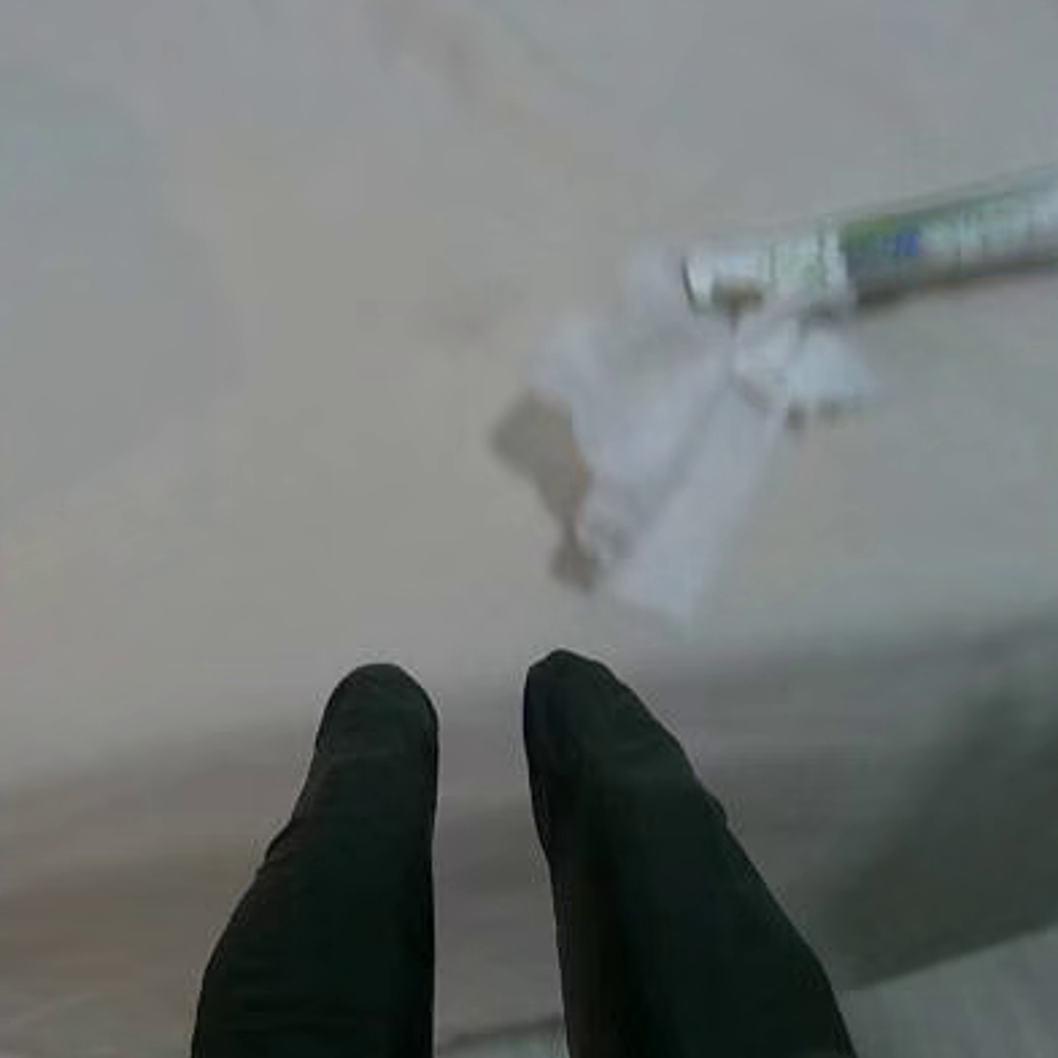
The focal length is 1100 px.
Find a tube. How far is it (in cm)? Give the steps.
Position in the image: (954, 230)
Endpoints: (944, 202), (961, 281)
Size in the image = √((961 - 944)² + (281 - 202)²) = 81 px
Physical size ≈ 2.5 cm
Distance = focal length · physical size / size in the image = 1100 · 2.5 / 81 = 34.0 cm
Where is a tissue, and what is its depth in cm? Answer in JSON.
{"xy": [678, 443], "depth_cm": 30.4}
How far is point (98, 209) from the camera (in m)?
0.364
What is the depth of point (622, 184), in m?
0.356
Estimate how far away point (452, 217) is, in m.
0.354
